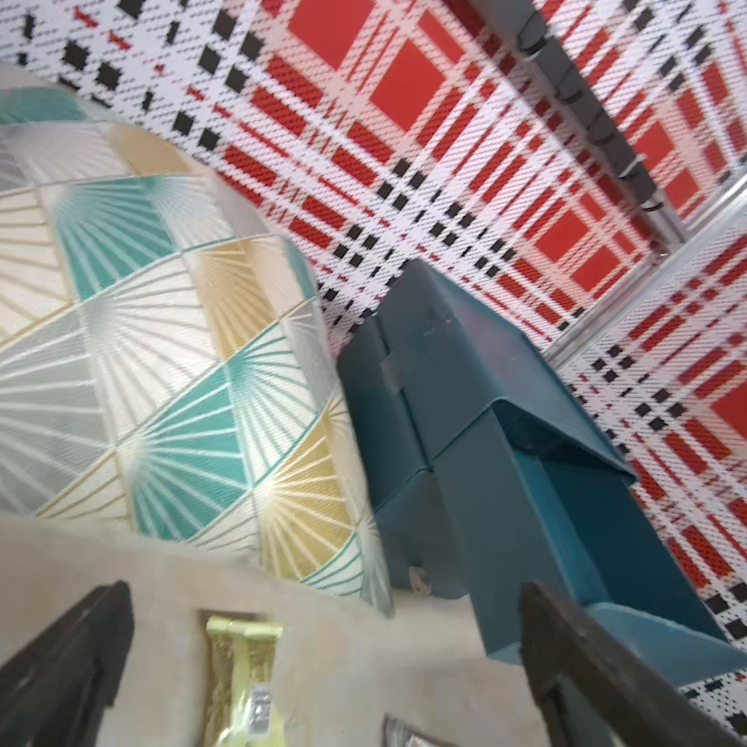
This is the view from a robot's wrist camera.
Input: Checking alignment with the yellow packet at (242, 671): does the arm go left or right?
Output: left
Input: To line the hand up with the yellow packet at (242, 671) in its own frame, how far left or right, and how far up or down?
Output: Left by 4.9 cm and down by 18.6 cm.
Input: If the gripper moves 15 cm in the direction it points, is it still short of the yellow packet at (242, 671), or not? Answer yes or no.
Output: No.
